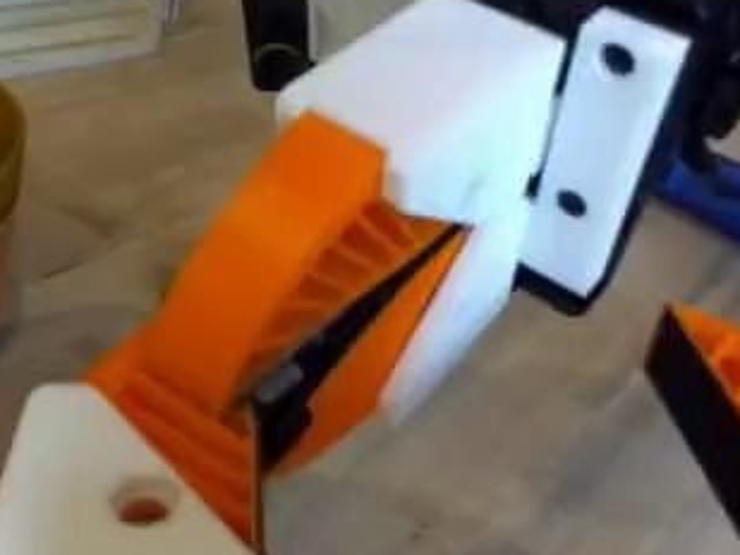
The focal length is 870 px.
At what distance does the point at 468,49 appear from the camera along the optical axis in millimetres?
169

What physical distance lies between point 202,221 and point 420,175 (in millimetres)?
349

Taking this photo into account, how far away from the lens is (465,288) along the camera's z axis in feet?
0.714

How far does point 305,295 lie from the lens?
139 mm

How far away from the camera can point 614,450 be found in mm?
428

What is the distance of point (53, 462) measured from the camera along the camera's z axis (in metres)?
0.110

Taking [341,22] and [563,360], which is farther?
[563,360]

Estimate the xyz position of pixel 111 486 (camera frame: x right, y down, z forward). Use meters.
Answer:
(-0.033, 0.026, 0.106)

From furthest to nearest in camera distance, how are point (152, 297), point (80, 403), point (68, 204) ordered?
point (68, 204) > point (152, 297) > point (80, 403)

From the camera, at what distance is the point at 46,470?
10.9 centimetres

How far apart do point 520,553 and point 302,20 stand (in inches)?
8.91

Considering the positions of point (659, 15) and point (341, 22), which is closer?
point (659, 15)

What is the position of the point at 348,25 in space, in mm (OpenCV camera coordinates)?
(-8, -83, 290)

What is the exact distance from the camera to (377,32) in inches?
6.65

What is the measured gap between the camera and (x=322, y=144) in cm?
14.3

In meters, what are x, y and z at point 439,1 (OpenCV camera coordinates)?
(0.014, -0.056, 0.181)

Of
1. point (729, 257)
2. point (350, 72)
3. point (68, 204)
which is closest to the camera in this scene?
point (350, 72)

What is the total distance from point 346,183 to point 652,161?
0.297 feet

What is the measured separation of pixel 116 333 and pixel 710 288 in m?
0.376

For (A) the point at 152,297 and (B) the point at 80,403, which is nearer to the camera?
(B) the point at 80,403

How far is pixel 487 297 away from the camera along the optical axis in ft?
0.764

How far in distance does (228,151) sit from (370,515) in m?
0.281

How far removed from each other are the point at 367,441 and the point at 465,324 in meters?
0.166
